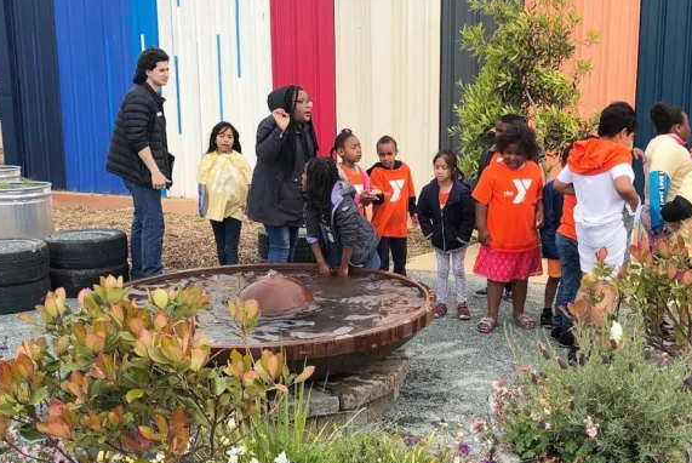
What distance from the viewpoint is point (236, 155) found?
767cm

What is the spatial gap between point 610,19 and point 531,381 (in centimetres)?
781

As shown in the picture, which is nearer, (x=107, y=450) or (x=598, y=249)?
(x=107, y=450)

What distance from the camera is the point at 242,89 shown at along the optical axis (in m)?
12.3

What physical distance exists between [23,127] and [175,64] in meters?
3.00

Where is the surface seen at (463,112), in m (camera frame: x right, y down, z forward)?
(1.15, -1.16, 8.31)

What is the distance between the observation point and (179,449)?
2.31 m

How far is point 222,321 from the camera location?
15.8 ft

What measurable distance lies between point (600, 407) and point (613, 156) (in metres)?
2.77

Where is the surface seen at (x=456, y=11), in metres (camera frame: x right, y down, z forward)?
(1.40, -2.77, 10.82)

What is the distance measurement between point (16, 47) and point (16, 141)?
4.75 feet

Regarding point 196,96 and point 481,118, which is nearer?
point 481,118

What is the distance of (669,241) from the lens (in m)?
4.01

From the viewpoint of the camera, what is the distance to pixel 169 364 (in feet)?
7.48

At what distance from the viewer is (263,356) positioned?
249 cm

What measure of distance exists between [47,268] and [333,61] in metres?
5.58

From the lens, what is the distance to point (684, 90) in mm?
9874

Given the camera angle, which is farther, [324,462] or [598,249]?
[598,249]

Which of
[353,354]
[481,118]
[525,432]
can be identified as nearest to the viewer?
[525,432]

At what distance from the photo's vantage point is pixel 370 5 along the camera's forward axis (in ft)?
37.1

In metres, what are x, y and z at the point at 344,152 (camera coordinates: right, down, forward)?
(-0.01, -0.62, 6.75)

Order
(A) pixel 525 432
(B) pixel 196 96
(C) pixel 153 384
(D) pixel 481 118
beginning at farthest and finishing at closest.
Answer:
(B) pixel 196 96, (D) pixel 481 118, (A) pixel 525 432, (C) pixel 153 384

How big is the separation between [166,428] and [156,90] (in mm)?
5450
